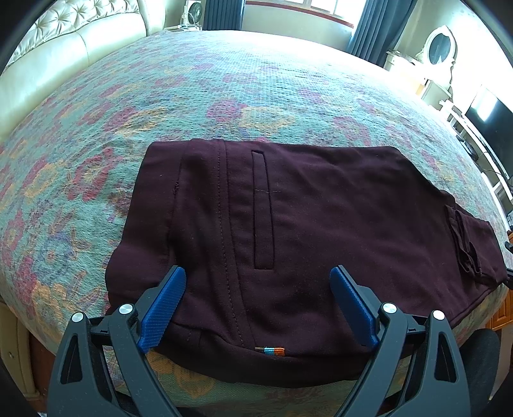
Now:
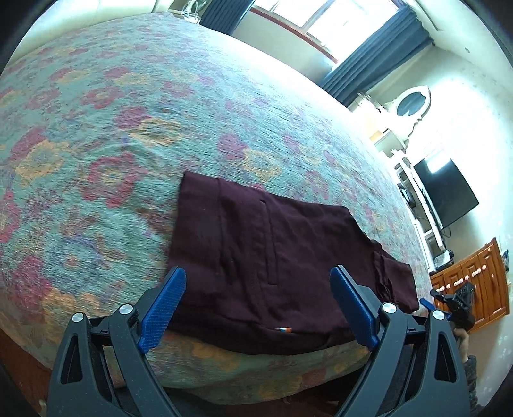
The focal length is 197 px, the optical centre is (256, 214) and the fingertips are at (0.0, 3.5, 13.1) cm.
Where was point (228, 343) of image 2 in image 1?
[186, 360]
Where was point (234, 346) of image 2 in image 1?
[195, 366]
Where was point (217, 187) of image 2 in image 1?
[184, 147]
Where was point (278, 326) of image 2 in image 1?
[263, 343]
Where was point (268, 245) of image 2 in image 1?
[259, 207]
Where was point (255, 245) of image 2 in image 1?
[234, 210]
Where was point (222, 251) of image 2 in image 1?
[173, 224]
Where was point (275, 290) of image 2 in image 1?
[268, 277]
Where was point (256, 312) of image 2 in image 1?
[223, 317]
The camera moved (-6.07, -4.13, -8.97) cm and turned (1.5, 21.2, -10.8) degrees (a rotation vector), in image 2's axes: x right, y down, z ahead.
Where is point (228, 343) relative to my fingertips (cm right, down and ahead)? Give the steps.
Same point in image 1: (186, 360)
Lens distortion: too large to triangulate
Depth by eye ≈ 15.2 cm
Right of the camera ≈ -2.6 cm
Down from the camera ≈ 11.8 cm
From the fingertips = (right, down, depth) - fingertips = (-2.6, 11.8, 15.2) - (0.0, 3.5, 13.1) = (-2.6, 8.3, 2.1) cm
Is that point where the fingertips would close? no
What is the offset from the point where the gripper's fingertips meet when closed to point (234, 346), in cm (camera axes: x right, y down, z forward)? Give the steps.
Same point in image 1: (195, 366)
Lens distortion: too large to triangulate
Depth by eye ≈ 15.3 cm
Right of the camera ≈ -2.1 cm
Down from the camera ≈ 12.3 cm
From the fingertips = (right, down, depth) - fingertips = (-2.1, 12.3, 15.3) - (0.0, 3.5, 13.1) = (-2.1, 8.8, 2.2) cm
Is that point where the fingertips would close? no
